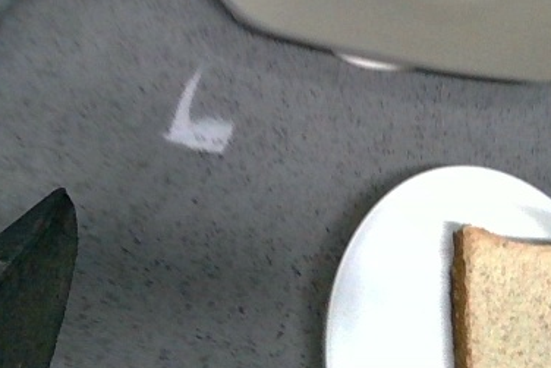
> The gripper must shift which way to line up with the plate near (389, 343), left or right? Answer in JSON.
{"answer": "right"}
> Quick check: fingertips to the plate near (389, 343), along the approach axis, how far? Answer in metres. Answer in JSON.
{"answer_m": 0.098}
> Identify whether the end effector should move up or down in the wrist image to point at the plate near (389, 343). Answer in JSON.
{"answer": "down"}
